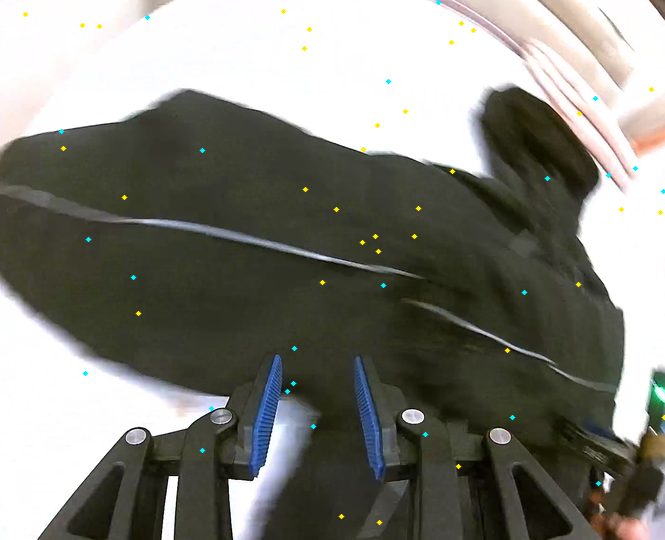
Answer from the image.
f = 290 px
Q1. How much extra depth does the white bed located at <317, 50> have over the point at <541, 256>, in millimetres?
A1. about 48 mm

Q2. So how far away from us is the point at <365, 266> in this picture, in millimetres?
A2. about 188 mm

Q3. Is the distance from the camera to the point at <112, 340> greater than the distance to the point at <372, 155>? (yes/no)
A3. no

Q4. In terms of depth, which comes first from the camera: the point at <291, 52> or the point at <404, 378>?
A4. the point at <404, 378>

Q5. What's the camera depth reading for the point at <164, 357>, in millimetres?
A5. about 151 mm

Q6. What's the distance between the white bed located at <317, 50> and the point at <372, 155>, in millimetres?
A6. about 243 mm

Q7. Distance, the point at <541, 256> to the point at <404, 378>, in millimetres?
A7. about 242 mm

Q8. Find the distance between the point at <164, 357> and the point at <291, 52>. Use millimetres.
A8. about 389 mm

